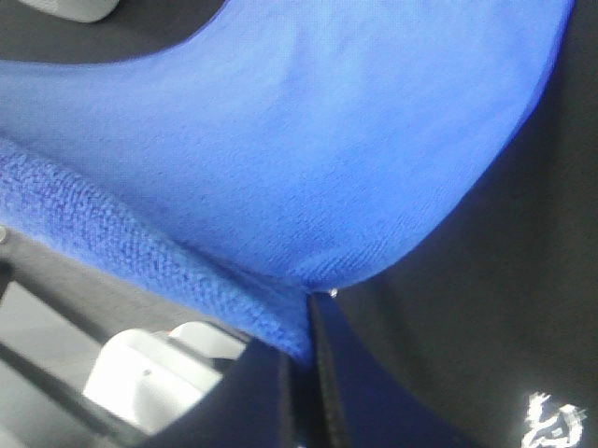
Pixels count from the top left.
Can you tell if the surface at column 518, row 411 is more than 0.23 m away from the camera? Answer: Yes.
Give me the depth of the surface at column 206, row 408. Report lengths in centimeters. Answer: 7.0 cm.
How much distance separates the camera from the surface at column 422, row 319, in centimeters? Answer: 39.8 cm.
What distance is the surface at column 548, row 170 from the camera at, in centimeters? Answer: 39.6 cm.
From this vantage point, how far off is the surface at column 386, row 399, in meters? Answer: 0.073 m.
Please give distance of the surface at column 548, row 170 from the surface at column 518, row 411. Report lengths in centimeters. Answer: 19.5 cm.
